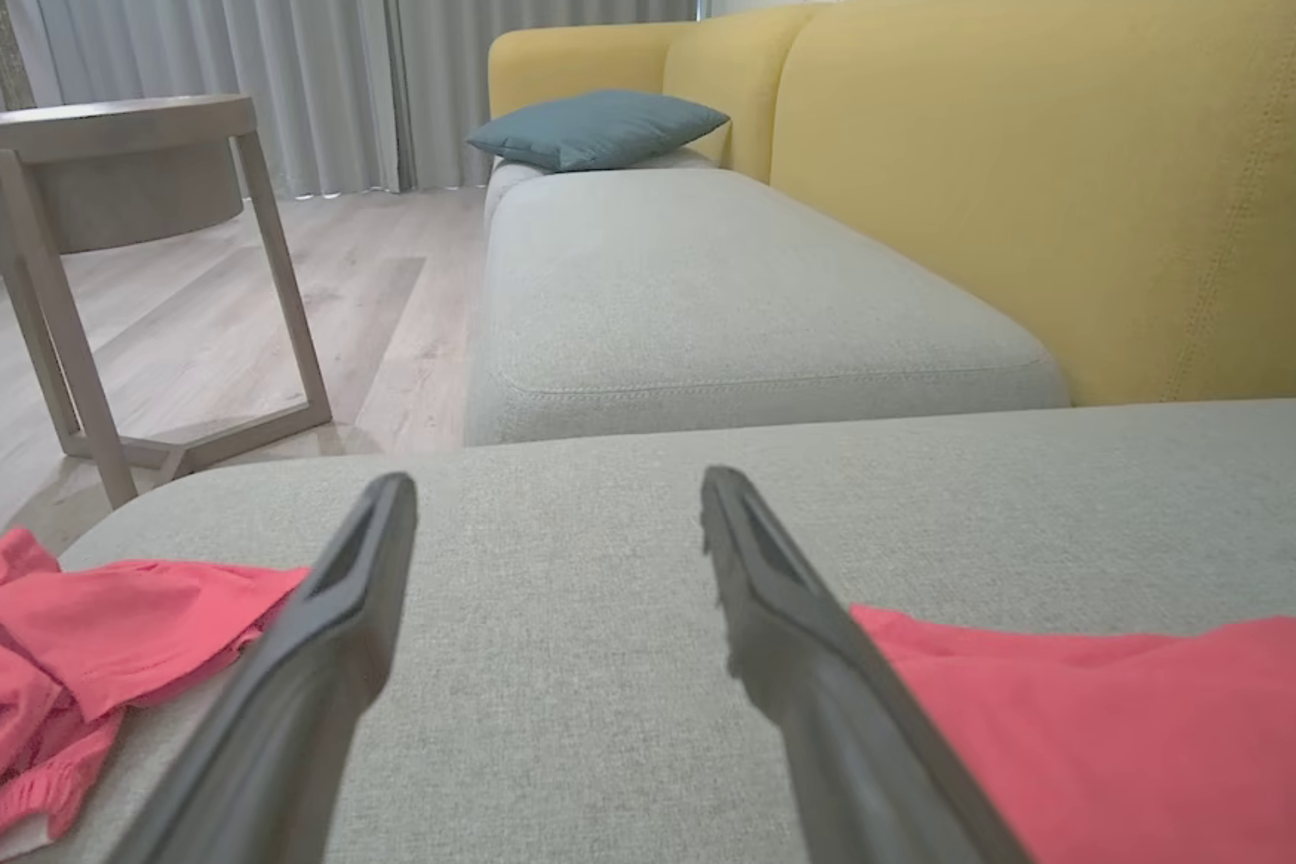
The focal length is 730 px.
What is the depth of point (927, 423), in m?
0.49
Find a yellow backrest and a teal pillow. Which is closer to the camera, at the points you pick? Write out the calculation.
Yellow backrest: pixel (1170, 141), depth ≈ 59.0 cm
Teal pillow: pixel (604, 129), depth ≈ 166.5 cm
Compare the depths: 59.0 < 166.5
Closer: yellow backrest
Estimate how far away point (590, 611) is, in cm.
32.1
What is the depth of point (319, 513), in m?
0.42
